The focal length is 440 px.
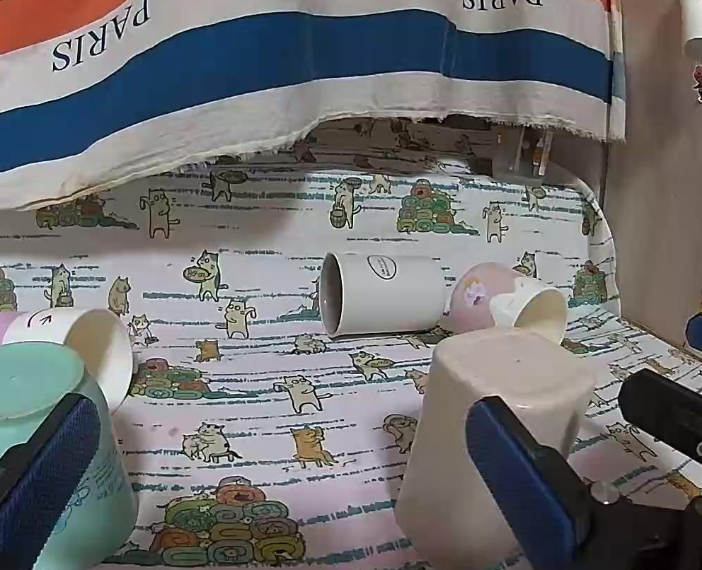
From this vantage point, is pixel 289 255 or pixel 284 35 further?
pixel 289 255

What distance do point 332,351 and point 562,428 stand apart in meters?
0.265

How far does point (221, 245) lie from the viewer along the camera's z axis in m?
0.433

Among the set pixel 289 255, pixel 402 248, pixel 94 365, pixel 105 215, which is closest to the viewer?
pixel 94 365

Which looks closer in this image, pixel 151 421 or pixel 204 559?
pixel 204 559

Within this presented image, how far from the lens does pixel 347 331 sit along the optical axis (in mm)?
408

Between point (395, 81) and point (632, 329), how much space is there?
1.416ft

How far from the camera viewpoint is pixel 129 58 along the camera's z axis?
29.3 centimetres

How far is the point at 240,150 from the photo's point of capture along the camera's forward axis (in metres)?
0.322

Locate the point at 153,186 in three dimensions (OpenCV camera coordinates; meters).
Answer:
(-0.196, -0.100, 0.396)

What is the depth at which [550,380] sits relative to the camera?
161 mm

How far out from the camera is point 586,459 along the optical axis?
256 millimetres

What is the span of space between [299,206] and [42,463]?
15.77 inches

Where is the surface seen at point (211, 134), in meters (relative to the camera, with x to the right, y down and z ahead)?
(-0.106, -0.118, 0.311)

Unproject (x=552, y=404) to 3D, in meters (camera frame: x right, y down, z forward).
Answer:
(0.078, 0.045, 0.149)

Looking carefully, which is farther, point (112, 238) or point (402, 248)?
point (402, 248)

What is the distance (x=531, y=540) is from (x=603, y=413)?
0.308 meters

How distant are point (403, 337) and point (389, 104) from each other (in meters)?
0.232

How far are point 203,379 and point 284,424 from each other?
0.285ft

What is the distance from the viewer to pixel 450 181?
49.9cm

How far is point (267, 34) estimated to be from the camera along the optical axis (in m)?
0.300

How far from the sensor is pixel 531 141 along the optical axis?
0.504 m

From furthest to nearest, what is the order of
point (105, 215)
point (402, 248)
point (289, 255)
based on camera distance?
point (402, 248) → point (289, 255) → point (105, 215)
